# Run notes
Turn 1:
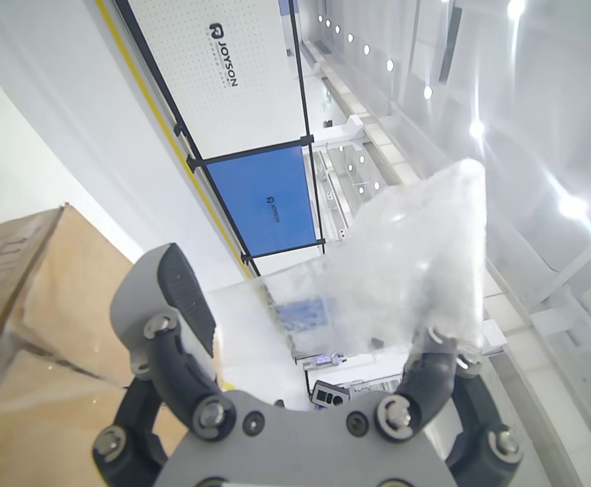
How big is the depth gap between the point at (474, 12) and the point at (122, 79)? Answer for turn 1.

Estimated 6.7 feet.

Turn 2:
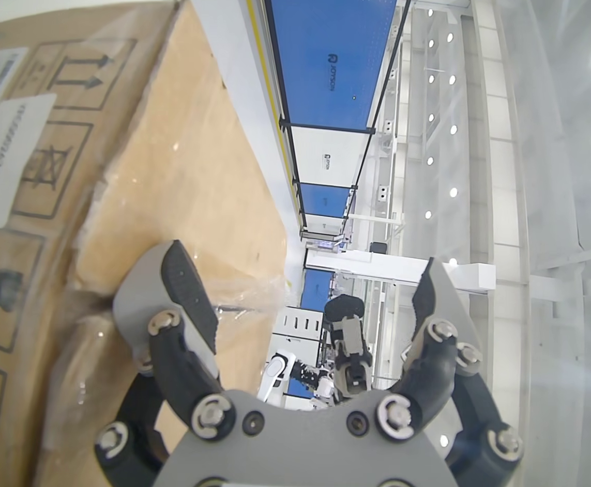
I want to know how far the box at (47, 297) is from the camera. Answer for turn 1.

Its depth is about 0.5 feet.

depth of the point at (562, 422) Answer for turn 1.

It's about 9.8 feet away.

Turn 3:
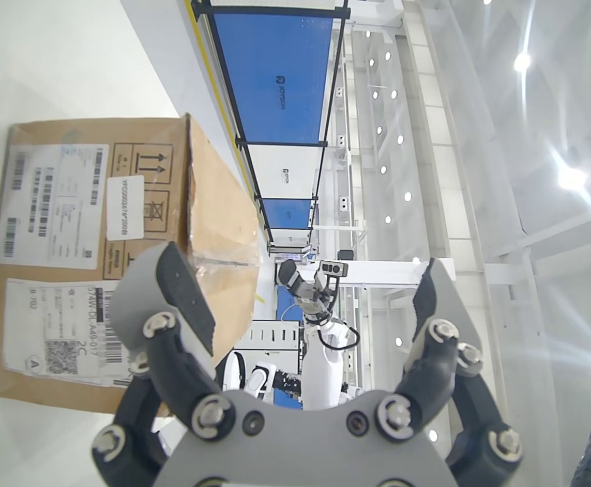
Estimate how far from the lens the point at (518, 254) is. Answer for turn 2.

Around 13.6 feet.

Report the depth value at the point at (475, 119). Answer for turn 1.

Looks like 13.8 feet.

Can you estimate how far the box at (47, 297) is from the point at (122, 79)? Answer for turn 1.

That's roughly 6.5 feet.

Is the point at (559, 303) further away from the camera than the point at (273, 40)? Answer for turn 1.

yes

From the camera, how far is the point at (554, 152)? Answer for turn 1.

I'd say 10.3 feet.

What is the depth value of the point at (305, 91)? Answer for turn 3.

Around 7.8 feet.

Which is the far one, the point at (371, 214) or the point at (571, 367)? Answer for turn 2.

It's the point at (371, 214).

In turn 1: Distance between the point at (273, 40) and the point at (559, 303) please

Roughly 17.9 feet.

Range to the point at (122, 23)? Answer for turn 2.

Close to 0.3 feet.

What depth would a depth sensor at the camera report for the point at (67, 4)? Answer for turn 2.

About 0.6 feet from the camera.

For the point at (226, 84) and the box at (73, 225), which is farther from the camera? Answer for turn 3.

It's the point at (226, 84).

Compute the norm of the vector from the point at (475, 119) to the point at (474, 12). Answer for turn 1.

5.5 feet

